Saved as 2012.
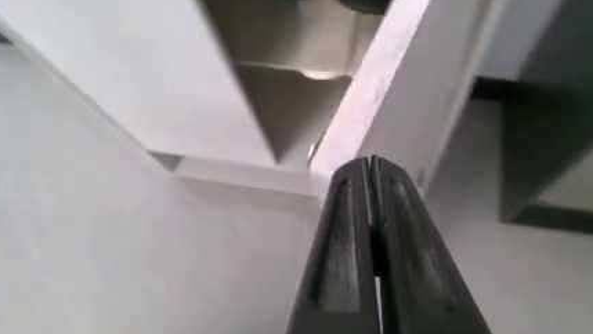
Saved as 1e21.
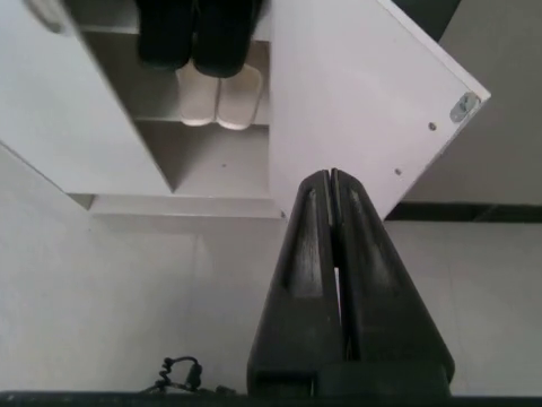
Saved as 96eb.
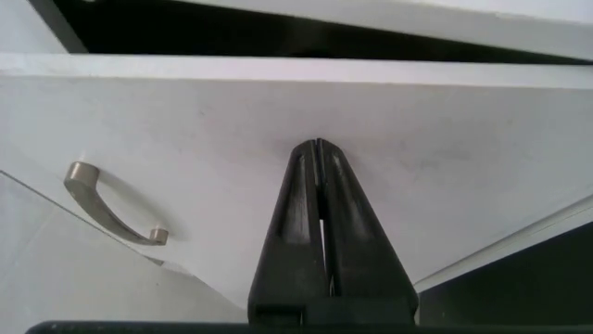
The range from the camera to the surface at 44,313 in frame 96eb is 77 centimeters.
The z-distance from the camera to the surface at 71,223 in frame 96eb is 90 centimeters.
